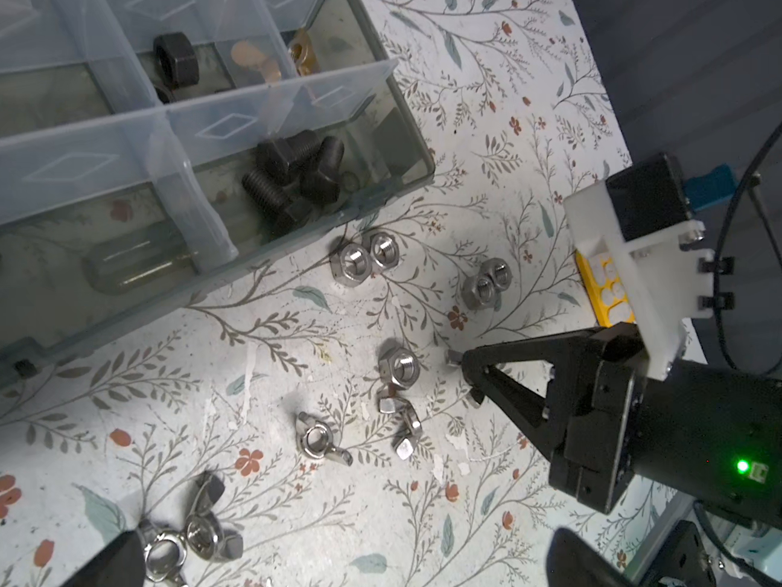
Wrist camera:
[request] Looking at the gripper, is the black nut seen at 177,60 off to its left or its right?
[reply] Left
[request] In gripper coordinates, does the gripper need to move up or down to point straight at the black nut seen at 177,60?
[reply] Up
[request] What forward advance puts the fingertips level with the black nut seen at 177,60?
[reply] 18.4 centimetres
